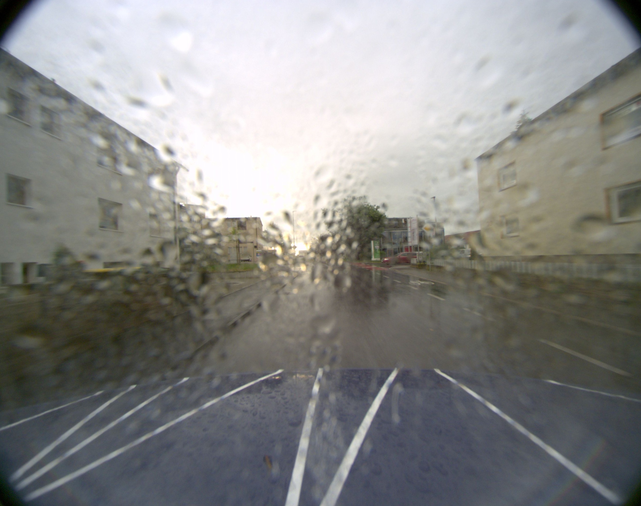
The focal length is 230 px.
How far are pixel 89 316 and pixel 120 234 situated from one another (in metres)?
9.06

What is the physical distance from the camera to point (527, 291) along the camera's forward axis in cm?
727

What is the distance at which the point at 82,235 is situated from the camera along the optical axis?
8.67 metres

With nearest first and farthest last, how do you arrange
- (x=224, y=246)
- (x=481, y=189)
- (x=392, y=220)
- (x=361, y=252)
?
(x=481, y=189)
(x=361, y=252)
(x=392, y=220)
(x=224, y=246)

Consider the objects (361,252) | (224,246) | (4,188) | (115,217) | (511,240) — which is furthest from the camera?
(224,246)

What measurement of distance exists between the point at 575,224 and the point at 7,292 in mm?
19485

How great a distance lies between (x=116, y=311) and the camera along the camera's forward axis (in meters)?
4.82

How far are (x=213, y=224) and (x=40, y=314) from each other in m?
59.0

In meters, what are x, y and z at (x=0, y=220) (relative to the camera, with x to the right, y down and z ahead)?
(-9.28, -1.00, 6.51)

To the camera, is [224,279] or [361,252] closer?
[224,279]

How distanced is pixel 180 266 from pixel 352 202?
2612 centimetres

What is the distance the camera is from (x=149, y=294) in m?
4.56

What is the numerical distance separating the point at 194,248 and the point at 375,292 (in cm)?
1327

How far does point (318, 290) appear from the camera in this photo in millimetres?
9176

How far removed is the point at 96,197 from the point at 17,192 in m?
2.23

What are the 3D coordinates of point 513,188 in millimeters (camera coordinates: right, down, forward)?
(10624, -3696, 12511)

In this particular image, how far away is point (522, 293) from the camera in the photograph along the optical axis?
7.02 meters

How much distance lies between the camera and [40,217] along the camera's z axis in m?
7.42

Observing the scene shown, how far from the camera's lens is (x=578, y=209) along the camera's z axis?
30.4ft

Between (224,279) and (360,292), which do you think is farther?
(224,279)

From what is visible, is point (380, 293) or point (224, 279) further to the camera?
point (224, 279)

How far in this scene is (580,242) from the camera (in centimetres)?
925

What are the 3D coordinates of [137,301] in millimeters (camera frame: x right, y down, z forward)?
(-3653, 911, 4474)
